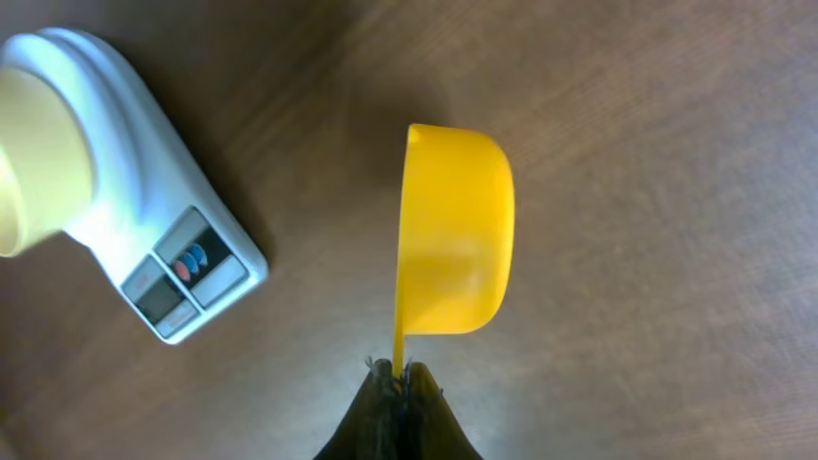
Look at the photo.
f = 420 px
To grab the orange-yellow scoop, do I steer left or right?

right

To grab the scale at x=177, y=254, do I steer left or right?

left

Based on the wrist camera, what up or down move of the end effector aligns it with the orange-yellow scoop? [cm]

up 2.6

